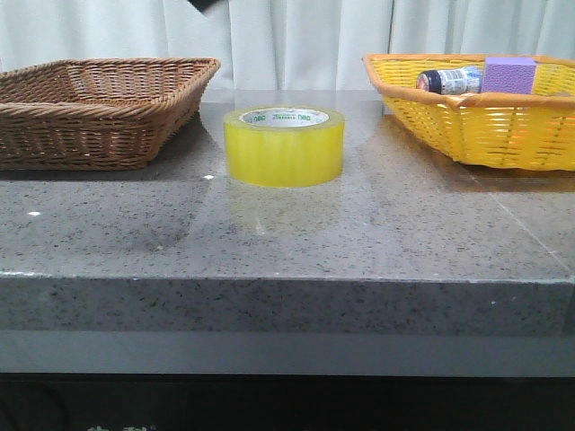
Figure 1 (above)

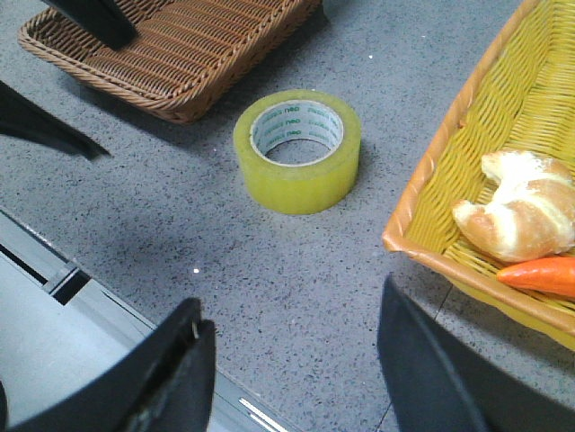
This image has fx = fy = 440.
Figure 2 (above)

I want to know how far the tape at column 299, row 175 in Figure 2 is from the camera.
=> Its depth is about 35.6 cm.
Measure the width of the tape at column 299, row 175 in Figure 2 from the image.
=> Maybe 10.5 cm.
